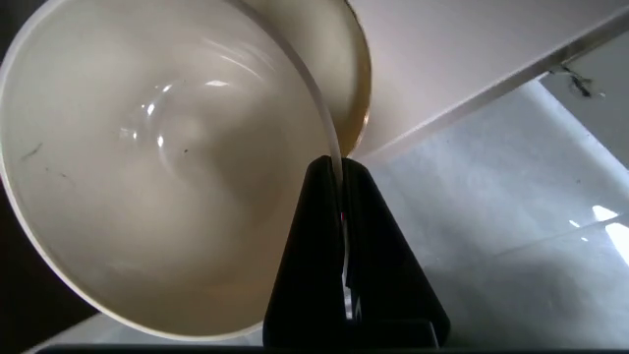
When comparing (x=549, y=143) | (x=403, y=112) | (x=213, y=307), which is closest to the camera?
(x=213, y=307)

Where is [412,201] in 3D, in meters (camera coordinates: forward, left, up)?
(0.623, -0.191, -0.047)

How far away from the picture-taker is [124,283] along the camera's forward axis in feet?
0.530

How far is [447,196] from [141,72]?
550 mm

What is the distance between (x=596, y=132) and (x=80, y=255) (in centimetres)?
50.7

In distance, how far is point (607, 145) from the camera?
375 millimetres

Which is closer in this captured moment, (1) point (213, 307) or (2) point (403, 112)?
(1) point (213, 307)

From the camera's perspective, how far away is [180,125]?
17.9 cm

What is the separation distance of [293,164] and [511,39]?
0.474 feet

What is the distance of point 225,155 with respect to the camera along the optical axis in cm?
17.9

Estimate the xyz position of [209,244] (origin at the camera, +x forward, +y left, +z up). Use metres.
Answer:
(0.179, 0.058, -0.038)

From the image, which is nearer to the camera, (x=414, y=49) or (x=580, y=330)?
(x=414, y=49)

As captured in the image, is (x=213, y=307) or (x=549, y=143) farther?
(x=549, y=143)

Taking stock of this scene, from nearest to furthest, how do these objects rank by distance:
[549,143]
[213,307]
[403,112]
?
[213,307]
[403,112]
[549,143]

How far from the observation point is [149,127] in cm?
17.9

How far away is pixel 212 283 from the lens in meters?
0.169

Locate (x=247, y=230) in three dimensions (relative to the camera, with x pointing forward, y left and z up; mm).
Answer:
(180, 37, -30)

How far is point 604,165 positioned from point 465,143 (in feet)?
0.638

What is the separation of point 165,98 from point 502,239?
1.918 feet

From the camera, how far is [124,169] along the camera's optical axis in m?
0.179

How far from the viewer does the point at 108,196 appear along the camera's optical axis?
0.175 m

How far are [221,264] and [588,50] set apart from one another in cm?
32.4

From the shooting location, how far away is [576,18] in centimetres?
16.9
